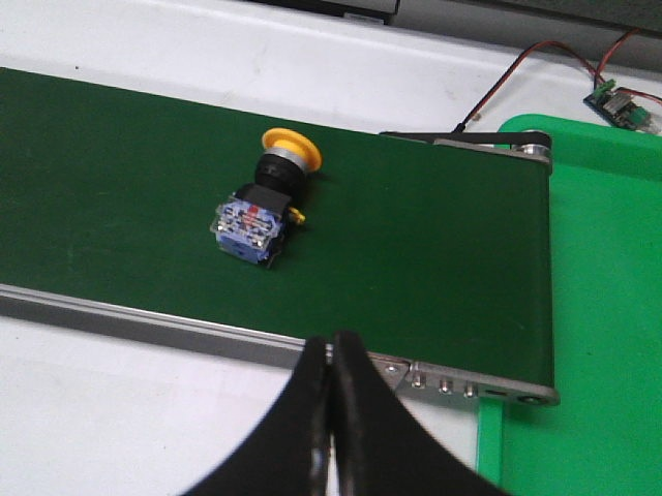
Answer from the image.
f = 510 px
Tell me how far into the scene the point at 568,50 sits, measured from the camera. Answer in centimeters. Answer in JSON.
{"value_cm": 45.9}
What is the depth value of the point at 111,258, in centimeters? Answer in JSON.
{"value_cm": 28.8}
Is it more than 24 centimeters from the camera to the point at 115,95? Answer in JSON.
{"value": true}
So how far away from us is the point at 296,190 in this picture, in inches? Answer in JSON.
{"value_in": 12.1}
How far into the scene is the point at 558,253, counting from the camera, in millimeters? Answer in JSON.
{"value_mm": 382}
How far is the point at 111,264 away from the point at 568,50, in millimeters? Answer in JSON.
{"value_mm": 419}
